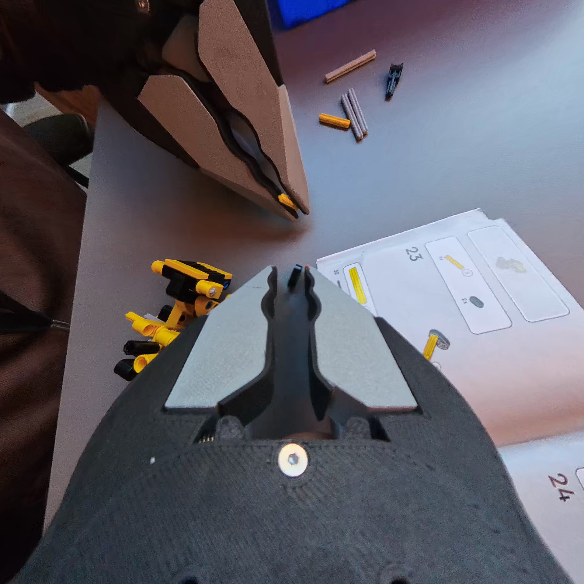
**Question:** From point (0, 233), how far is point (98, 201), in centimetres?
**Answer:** 7.5cm

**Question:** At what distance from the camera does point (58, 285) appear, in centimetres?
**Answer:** 23.0cm

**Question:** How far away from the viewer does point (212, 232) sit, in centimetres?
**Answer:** 18.2cm

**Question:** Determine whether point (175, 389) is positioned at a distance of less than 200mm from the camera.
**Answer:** yep

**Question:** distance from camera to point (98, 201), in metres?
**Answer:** 0.213m

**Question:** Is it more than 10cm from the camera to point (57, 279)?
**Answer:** yep

